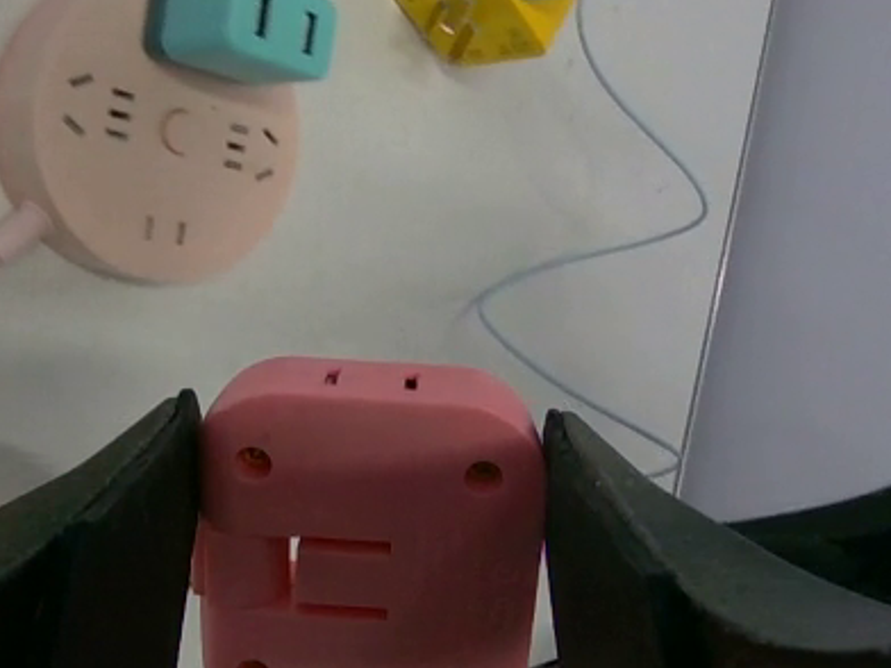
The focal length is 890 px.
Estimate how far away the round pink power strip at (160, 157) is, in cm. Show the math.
Actual size ~ 10.2 cm
Opposite edges: (12, 38), (260, 237)
Size in pixels = sqrt((260 - 12)**2 + (237 - 38)**2) = 318 px
Distance = focal length * actual size / size in pixels = 890 * 10.2 / 318 = 28.5 cm
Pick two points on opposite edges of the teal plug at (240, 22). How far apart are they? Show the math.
Actual size ~ 5.8 cm
Opposite edges: (151, 0), (332, 45)
Size in pixels = sqrt((332 - 151)**2 + (45 - 0)**2) = 187 px
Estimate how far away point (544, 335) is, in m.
0.531
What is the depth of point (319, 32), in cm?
27.0
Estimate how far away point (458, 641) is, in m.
0.146
